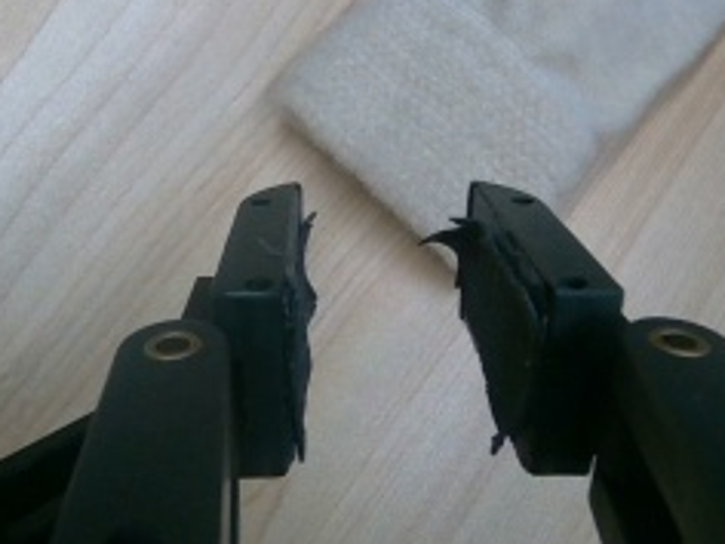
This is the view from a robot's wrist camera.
Query: How far from the camera would you say the surface at (265, 308) is, in metres? Format: JSON
Result: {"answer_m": 0.080}
Query: Let me know the depth of the surface at (293, 56). Give it in metres. Format: JSON
Result: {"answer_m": 0.181}
Query: I need to know if the surface at (29, 514) is closer than 0.12 m to the camera. Format: JSON
Result: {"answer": true}
Query: How far off is the surface at (563, 373) from whoever took this picture, in metres? Format: JSON
Result: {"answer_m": 0.081}
Query: Tell me the distance from the viewpoint to the surface at (207, 127). Give it in metres. Format: JSON
Result: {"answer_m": 0.171}
Query: Give me the direct distance from the surface at (419, 56) to the surface at (446, 385). Give it in metres. Format: JSON
Result: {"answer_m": 0.085}
Query: Checking: how far is the surface at (446, 385) from my camera right now, in metres? Format: JSON
Result: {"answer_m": 0.172}
Query: Guess how far the surface at (419, 56) is from the lens. Give it in metres. Format: JSON
Result: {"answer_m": 0.172}
